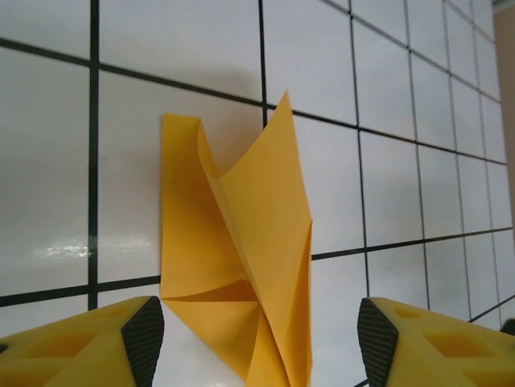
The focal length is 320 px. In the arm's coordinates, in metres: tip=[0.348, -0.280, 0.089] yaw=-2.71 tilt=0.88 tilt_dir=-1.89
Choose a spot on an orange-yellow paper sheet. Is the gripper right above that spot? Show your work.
Orange-yellow paper sheet: pixel (258, 338)
Where the gripper would land: (158, 283)
Gap right in the picture ≈ 0.052 m
Gap up in the picture ≈ -0.031 m
Picture right, in the arm's axes = (cos(yaw), sin(yaw)) = (cos(-2.71), sin(-2.71)) = (-0.908, -0.418)
Picture up, in the arm's axes = (-sin(yaw), cos(yaw)) = (0.418, -0.908)
Move = gap right × picture right + gap up × picture up = 0.052 × (-0.908, -0.418) + (-0.031) × (0.418, -0.908) = (-0.060, 0.006) m
Target = tip + move = (0.348, -0.280) + (-0.060, 0.006) = (0.288, -0.274) m
Distance to move = √((-0.060)² + 0.006²) = 0.060 m
Lined up (within 0.02 m)? 0.060 ≥ 0.02, so no
